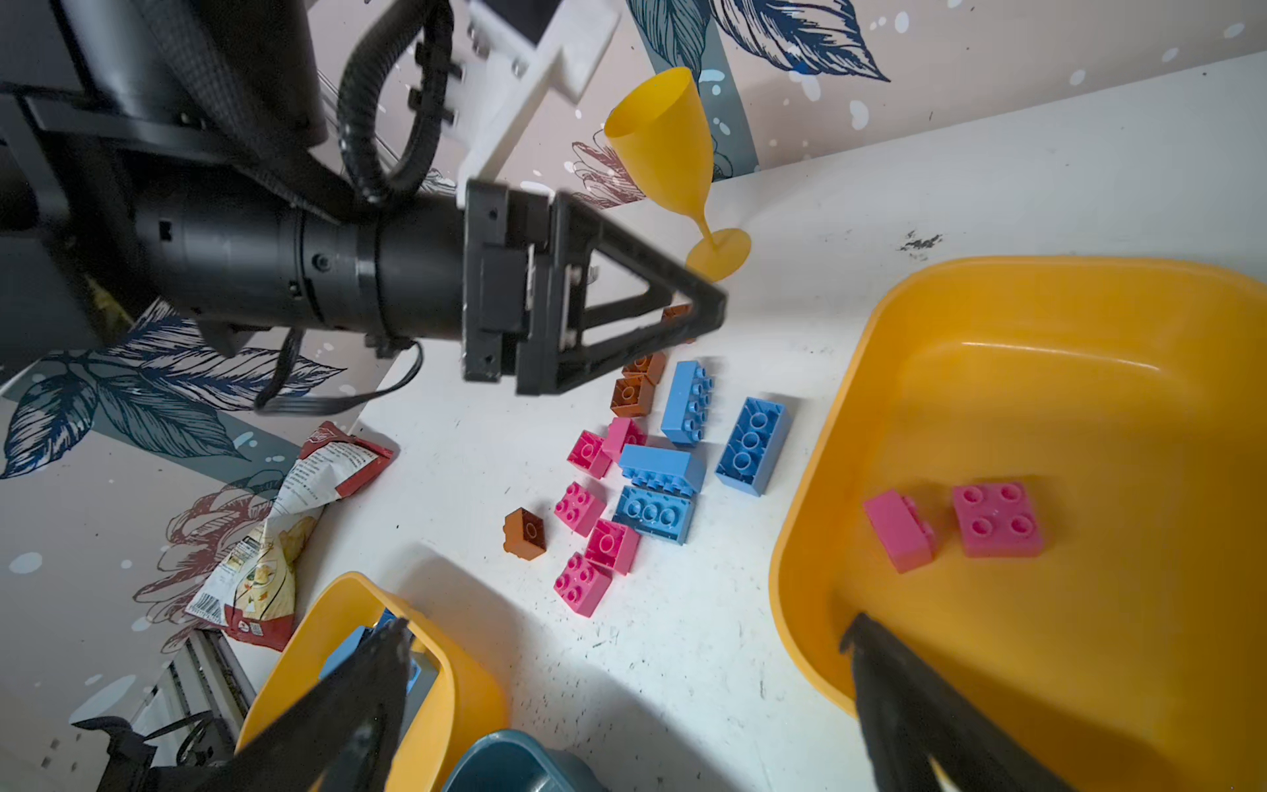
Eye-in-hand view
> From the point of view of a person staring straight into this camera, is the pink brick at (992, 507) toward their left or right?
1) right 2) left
2
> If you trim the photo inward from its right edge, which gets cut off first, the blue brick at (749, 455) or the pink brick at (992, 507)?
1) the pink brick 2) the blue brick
1
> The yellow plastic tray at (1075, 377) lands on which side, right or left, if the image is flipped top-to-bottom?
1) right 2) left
1
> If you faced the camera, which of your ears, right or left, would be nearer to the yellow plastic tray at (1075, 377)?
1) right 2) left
2
